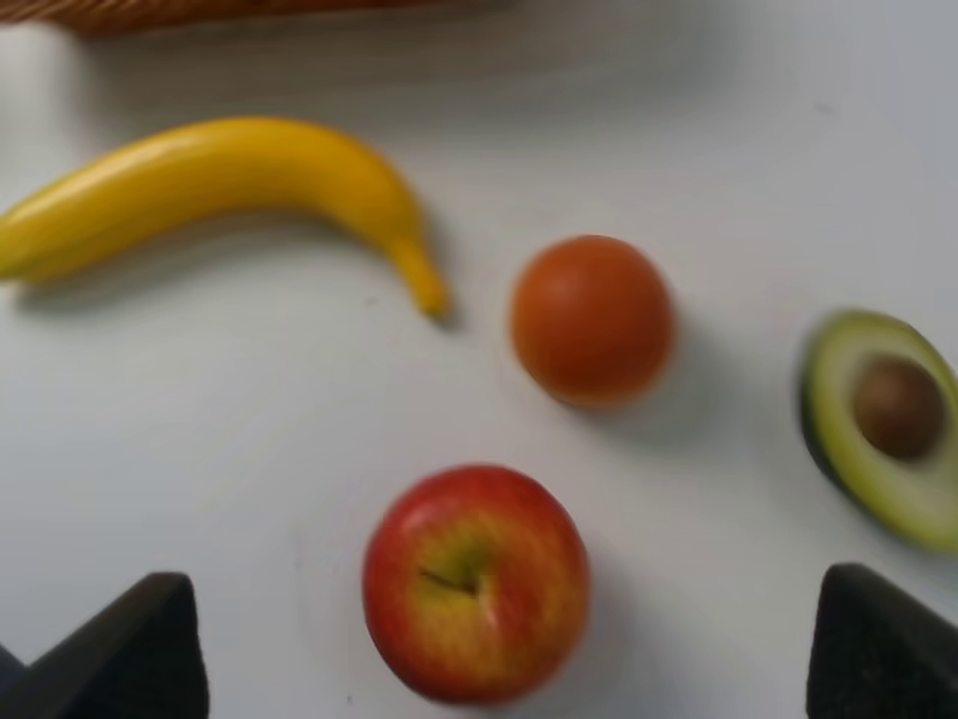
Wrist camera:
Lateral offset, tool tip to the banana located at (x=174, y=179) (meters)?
left 0.122 m
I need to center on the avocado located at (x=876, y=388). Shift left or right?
right
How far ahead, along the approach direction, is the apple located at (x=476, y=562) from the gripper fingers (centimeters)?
14.7 cm
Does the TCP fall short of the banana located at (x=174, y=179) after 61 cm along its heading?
no
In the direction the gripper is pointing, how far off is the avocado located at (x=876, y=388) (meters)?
0.206 m
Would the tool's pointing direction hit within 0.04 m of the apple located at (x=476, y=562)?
no
